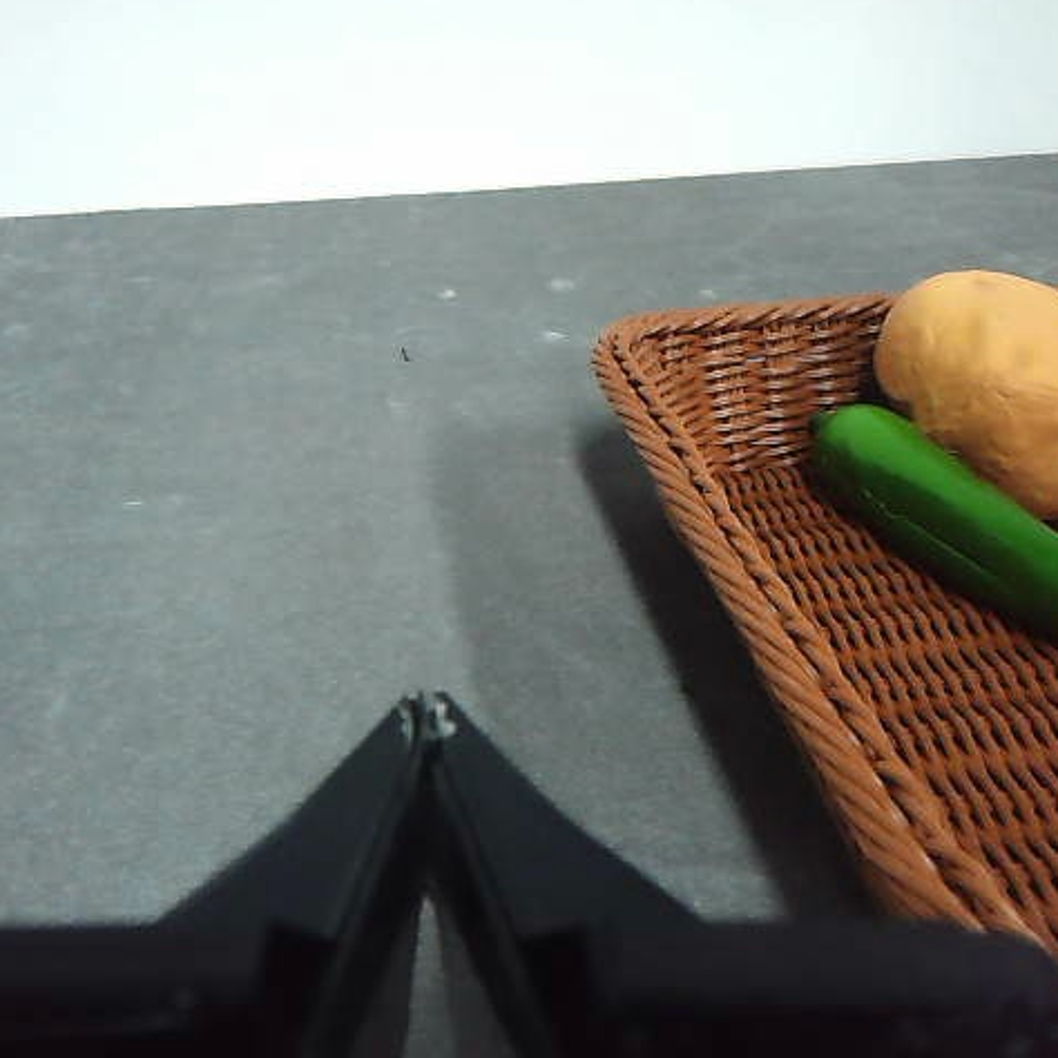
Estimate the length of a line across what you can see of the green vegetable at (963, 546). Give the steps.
Actual size ≈ 3.1 cm
Edge pixels: (941, 578), (1001, 492)
Size in the image = √((1001 − 941)² + (578 − 492)²) = 105 px
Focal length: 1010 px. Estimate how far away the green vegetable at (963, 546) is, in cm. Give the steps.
Depth = focal length × actual size / size in the image = 1010 × 3.1 / 105 = 29.8 cm
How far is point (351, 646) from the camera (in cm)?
32.2
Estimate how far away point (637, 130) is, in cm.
73.9
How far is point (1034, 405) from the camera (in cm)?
31.4
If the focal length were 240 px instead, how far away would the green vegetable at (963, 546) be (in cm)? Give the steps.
Depth = focal length × actual size / size in the image = 240 × 3.1 / 105 = 7.1 cm
